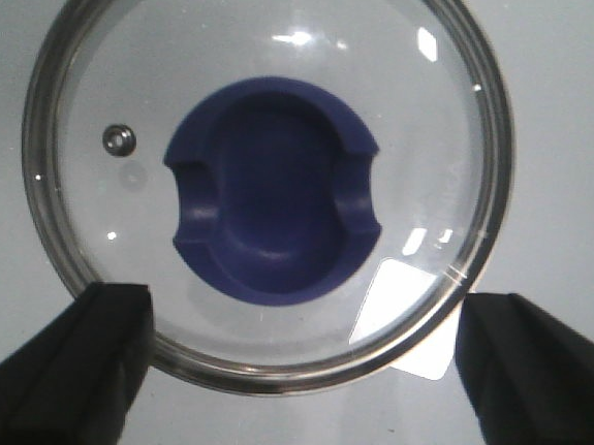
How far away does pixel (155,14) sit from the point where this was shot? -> 0.175 metres
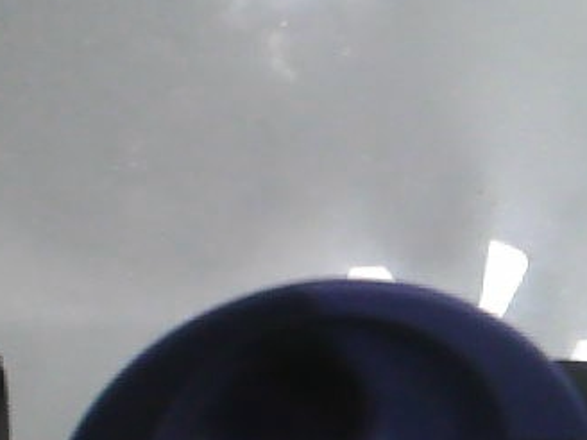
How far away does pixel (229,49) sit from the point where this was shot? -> 0.136 metres
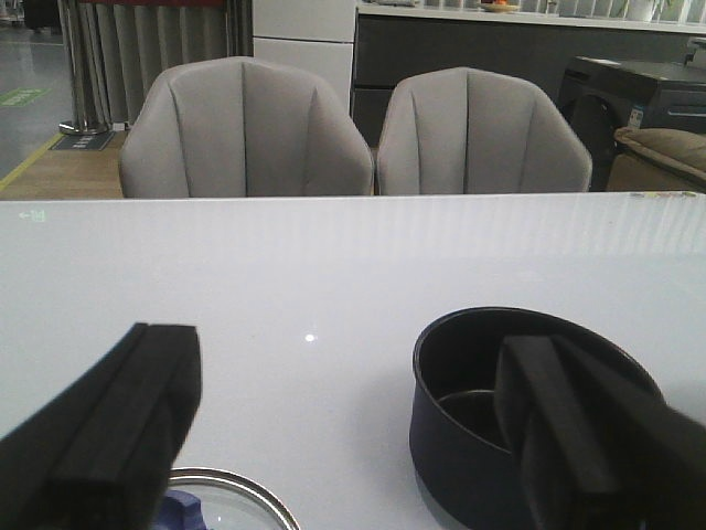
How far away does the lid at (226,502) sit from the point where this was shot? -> 0.377 metres
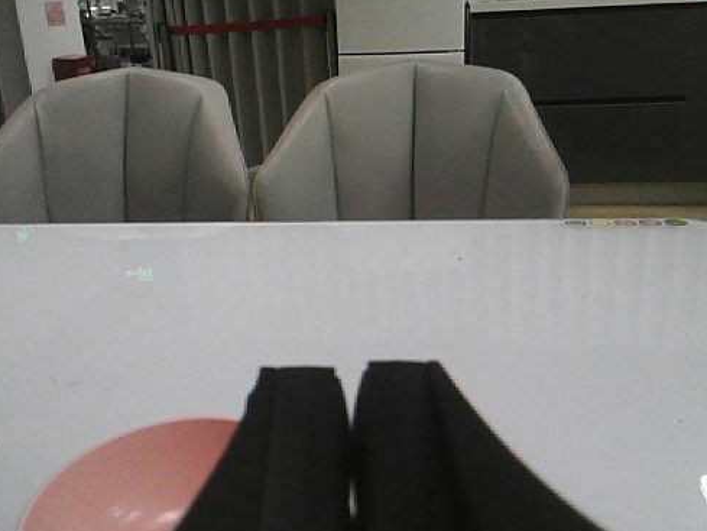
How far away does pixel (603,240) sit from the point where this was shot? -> 0.784 metres
